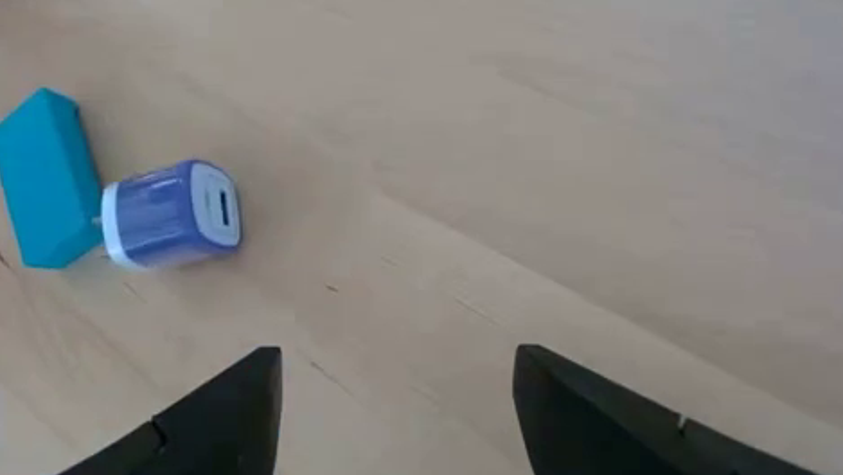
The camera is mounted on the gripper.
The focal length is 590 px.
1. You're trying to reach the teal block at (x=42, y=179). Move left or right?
left
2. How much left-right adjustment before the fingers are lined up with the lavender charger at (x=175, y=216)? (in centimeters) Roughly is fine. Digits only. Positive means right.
-6
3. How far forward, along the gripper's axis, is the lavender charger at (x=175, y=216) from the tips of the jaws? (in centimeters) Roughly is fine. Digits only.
8
